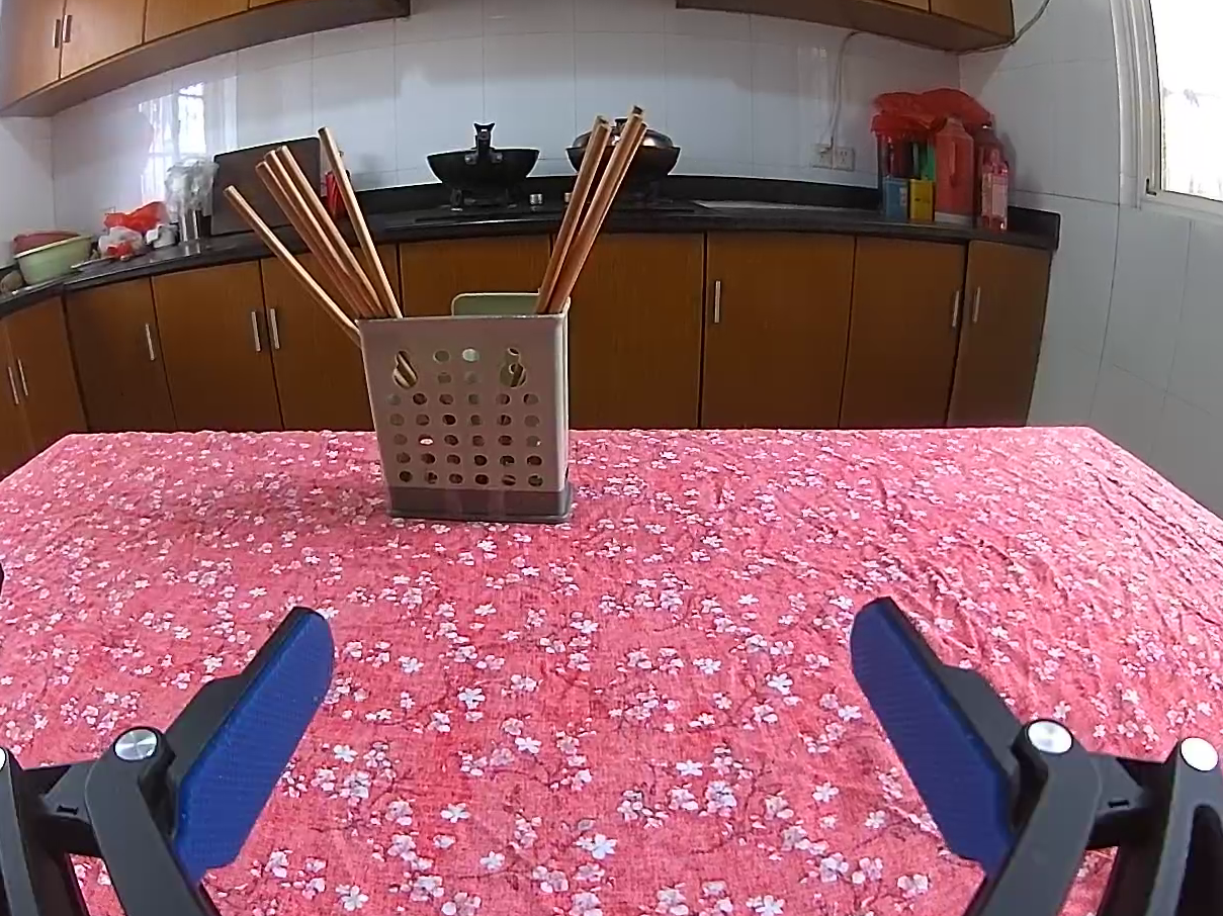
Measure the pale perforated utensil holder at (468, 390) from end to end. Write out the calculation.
True size ≈ 15.4 cm
Endpoints: (462, 295), (467, 519)
Apparent size = sqrt((467 - 462)^2 + (519 - 295)^2) = 224 px
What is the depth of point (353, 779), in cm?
21.6
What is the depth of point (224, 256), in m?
1.378
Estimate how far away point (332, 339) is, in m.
1.483
